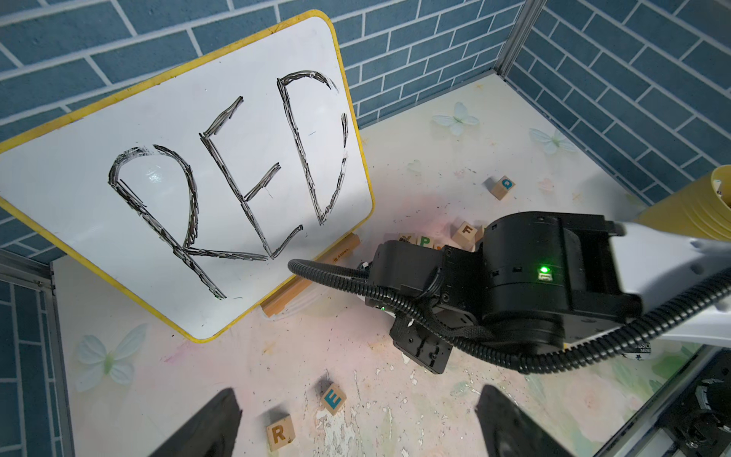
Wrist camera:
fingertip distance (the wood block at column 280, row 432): 34 centimetres
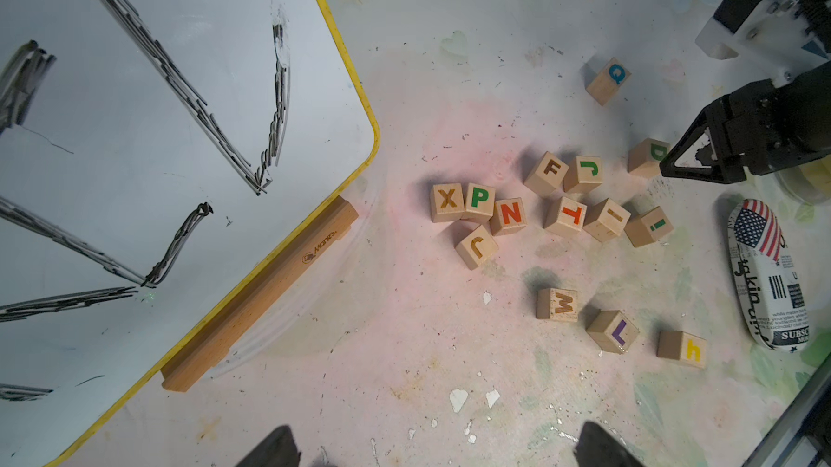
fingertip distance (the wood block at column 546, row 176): 29 centimetres
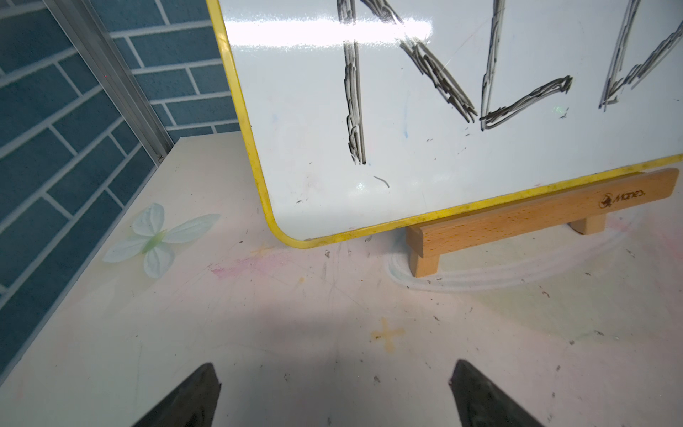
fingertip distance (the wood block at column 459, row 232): 11 centimetres
